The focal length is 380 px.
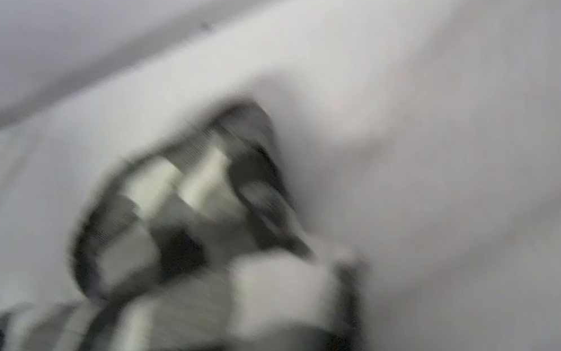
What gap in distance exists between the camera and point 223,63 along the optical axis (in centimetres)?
20.5

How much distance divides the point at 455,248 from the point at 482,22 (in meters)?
0.07

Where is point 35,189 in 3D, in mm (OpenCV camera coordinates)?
(-202, 15, 356)

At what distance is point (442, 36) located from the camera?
12.4 cm

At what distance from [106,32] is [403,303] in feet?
0.91

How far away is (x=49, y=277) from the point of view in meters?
0.31

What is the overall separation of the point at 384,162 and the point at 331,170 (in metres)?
0.02

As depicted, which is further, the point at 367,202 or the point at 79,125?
the point at 79,125

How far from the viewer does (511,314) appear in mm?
94

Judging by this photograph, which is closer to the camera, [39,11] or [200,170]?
[200,170]

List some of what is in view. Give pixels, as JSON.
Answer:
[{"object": "cloth", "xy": [183, 220]}]

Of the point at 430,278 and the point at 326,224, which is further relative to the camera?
the point at 326,224

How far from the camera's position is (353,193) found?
137 mm

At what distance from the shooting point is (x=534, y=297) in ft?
0.30

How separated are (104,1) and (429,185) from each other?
24.2 cm

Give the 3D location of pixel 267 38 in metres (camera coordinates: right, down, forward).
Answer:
(-0.004, -0.058, 0.186)

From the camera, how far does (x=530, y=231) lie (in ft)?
0.31

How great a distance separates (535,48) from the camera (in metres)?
0.10
